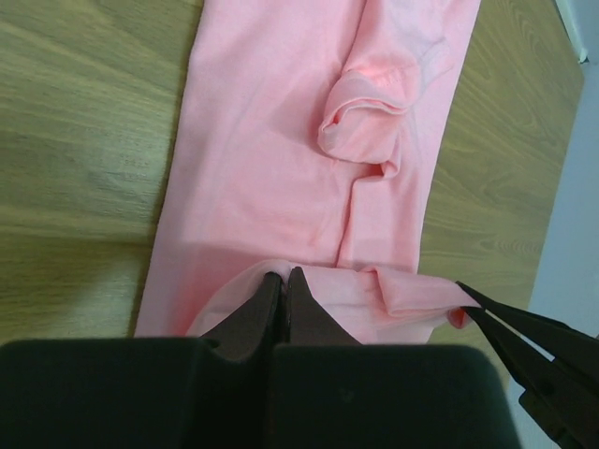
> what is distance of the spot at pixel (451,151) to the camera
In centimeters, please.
Approximately 33.7 centimeters.
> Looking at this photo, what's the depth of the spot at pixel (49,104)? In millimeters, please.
Its depth is about 129 millimeters.
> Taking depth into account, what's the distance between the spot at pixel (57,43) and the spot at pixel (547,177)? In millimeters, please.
Roughly 640 millimeters.
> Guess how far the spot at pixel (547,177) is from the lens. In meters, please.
Its depth is about 0.564 meters.
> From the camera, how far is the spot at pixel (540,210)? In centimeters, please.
57.4 centimeters from the camera.
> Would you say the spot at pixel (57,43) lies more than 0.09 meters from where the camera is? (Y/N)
Y
